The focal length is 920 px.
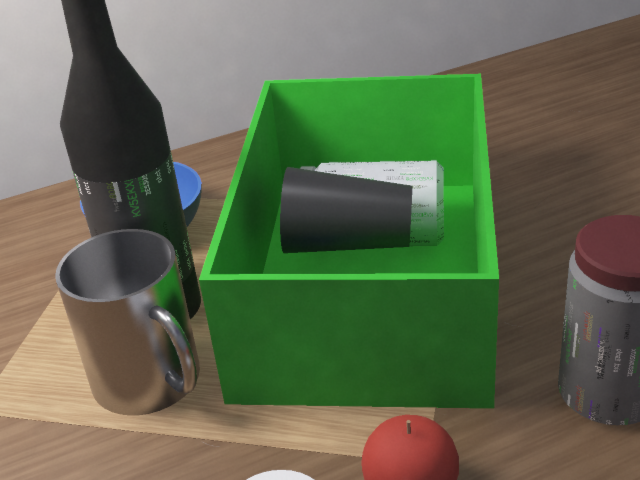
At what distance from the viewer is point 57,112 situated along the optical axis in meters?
1.135

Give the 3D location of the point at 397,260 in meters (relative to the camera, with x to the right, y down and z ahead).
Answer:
(0.069, 0.018, 0.814)

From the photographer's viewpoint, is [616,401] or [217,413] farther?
[217,413]

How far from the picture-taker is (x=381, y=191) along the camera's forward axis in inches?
28.79

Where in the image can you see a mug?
[131,323]

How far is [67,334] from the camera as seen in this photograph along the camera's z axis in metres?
0.774

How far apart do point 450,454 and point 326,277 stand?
13.9cm

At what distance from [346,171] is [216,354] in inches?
8.66

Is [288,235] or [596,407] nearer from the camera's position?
[596,407]

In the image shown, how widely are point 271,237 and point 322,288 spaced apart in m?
0.248

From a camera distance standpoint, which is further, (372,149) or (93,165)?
(372,149)

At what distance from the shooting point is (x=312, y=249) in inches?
29.36

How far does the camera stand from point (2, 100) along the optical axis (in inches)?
43.23

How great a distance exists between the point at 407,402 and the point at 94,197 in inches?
10.95

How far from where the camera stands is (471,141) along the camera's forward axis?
2.863 feet

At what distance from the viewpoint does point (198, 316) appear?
2.556 feet

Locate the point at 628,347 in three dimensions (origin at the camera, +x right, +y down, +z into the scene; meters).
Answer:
(0.199, 0.070, 0.594)

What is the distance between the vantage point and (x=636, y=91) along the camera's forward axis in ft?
3.396
